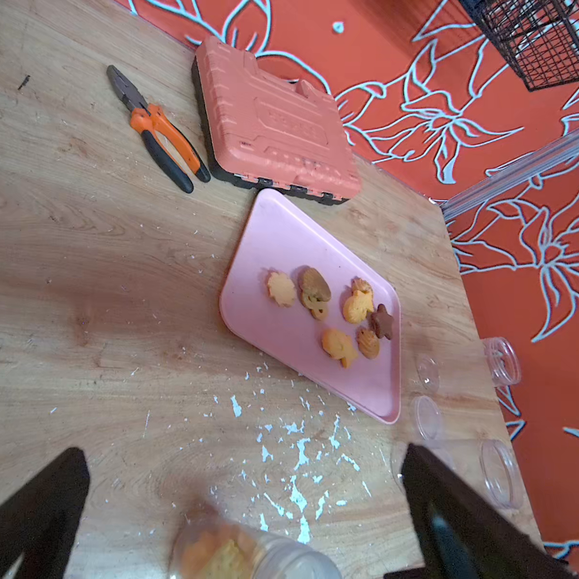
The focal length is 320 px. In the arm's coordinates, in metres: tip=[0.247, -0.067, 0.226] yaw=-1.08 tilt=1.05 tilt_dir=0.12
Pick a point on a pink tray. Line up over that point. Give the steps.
Pink tray: pixel (275, 235)
Spot straight below the gripper: (96, 461)
Gap right in the image ~ 0.185 m
Gap up in the image ~ 0.263 m
Image right, in the arm's axes = (cos(yaw), sin(yaw)) = (cos(-1.08), sin(-1.08)) = (0.471, -0.882)
Image up, in the arm's axes = (-sin(yaw), cos(yaw)) = (0.882, 0.471)
Move = gap right * image right + gap up * image up = 0.185 * (0.471, -0.882) + 0.263 * (0.882, 0.471) = (0.319, -0.039) m
Target = tip + move = (0.247, -0.067) + (0.319, -0.039) = (0.566, -0.106) m
Length of the move = sqrt(0.319**2 + (-0.039)**2) = 0.321 m
Already lined up (within 0.02 m)? 0.321 >= 0.02, so no
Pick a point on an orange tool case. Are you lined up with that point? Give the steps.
Orange tool case: pixel (275, 119)
Spot straight below the gripper: (96, 461)
Gap right in the image ~ 0.146 m
Gap up in the image ~ 0.397 m
Image right, in the arm's axes = (cos(yaw), sin(yaw)) = (cos(-1.08), sin(-1.08)) = (0.471, -0.882)
Image up, in the arm's axes = (-sin(yaw), cos(yaw)) = (0.882, 0.471)
Move = gap right * image right + gap up * image up = 0.146 * (0.471, -0.882) + 0.397 * (0.882, 0.471) = (0.419, 0.058) m
Target = tip + move = (0.247, -0.067) + (0.419, 0.058) = (0.666, -0.009) m
Length of the move = sqrt(0.419**2 + 0.058**2) = 0.423 m
Lined up (within 0.02 m)? 0.423 >= 0.02, so no
